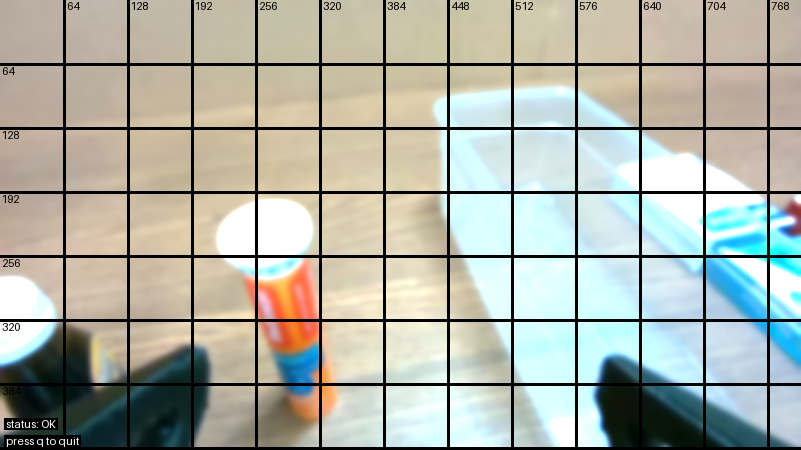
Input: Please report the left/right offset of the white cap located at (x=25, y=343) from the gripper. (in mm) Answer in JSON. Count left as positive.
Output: {"left_mm": 149}
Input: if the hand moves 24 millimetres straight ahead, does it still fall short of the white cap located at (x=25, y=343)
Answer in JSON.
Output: {"result": true}
